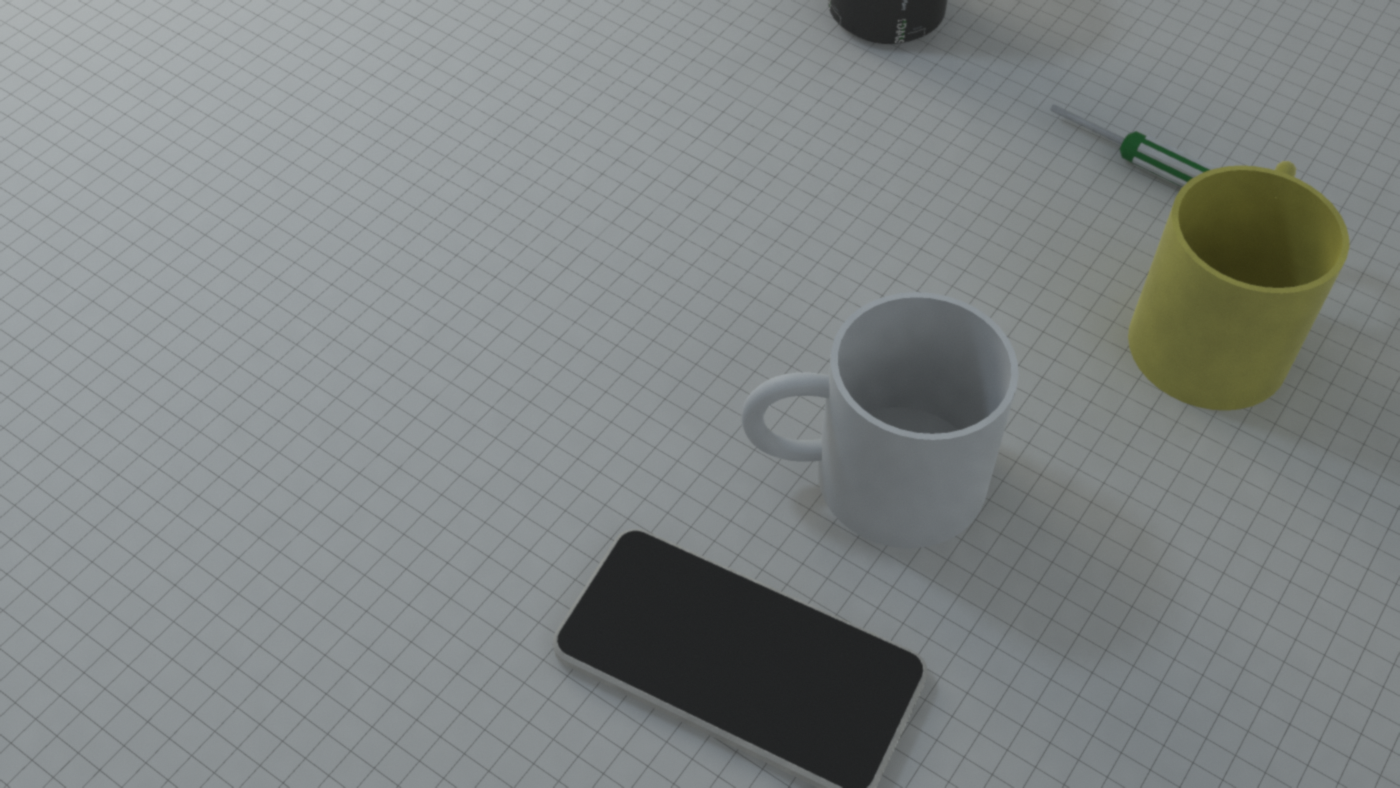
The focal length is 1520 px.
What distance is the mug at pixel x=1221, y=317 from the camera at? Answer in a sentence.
The depth is 686mm.
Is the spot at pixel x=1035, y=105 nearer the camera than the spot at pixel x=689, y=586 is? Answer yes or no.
no
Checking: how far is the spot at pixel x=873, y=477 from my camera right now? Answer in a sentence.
That's 652mm.
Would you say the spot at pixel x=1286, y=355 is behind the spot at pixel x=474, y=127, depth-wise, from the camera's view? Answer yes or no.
no
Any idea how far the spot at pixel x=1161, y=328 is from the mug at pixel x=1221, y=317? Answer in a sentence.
That's roughly 38mm.
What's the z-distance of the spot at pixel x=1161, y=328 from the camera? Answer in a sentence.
I'd say 719mm.
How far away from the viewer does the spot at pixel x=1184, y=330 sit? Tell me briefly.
Roughly 705mm.
